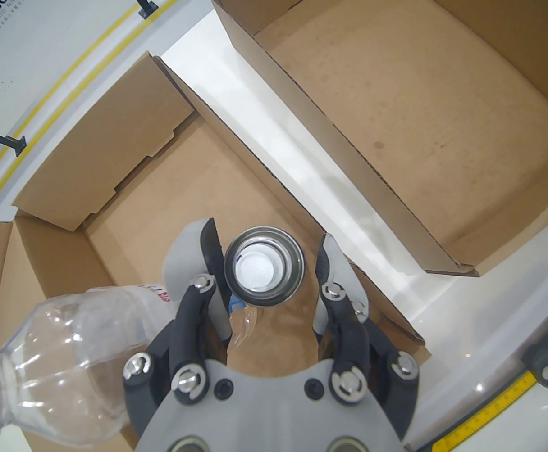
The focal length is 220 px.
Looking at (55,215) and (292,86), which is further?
(55,215)

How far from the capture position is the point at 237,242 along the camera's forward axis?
0.106 meters

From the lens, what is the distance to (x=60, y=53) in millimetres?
1420

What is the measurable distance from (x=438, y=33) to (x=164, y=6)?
2176mm

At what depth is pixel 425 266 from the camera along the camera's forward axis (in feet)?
0.571

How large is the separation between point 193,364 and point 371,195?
0.570ft

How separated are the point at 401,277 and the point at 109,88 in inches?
12.18

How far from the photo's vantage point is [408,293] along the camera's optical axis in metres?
0.182

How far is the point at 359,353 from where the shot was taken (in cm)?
6.7

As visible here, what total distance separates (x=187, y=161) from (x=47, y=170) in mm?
133

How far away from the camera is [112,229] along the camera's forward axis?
245 mm

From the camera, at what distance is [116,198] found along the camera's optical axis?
0.251 m

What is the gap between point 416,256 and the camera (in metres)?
0.179

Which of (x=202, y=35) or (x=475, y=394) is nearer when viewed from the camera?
(x=475, y=394)

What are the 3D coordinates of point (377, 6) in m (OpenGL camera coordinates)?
(0.113, 0.242, -0.230)

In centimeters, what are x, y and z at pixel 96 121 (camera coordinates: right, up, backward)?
(-16.7, 9.9, -19.5)

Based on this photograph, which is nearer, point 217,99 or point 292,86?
point 292,86

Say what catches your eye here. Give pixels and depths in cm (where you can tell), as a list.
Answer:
- clear plastic bottle (71, 340)
- upright spray can (264, 266): 9.9 cm
